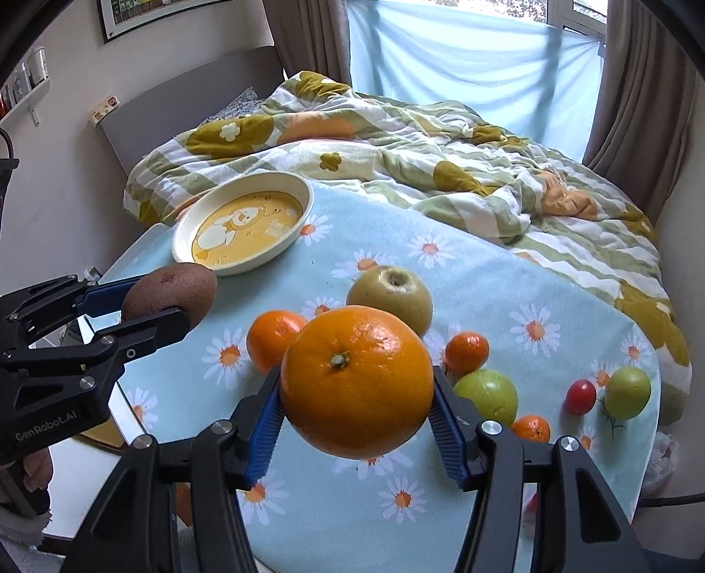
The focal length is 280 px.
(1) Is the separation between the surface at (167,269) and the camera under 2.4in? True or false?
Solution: false
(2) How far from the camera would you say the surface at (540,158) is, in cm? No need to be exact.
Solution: Roughly 77cm.
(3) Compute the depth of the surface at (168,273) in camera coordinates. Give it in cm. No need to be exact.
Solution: Roughly 13cm from the viewpoint.
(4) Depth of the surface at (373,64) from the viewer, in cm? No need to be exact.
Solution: 124cm.
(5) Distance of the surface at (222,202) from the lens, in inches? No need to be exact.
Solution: It's roughly 16in from the lens.
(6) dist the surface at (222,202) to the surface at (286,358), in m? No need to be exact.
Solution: Close to 0.38m.
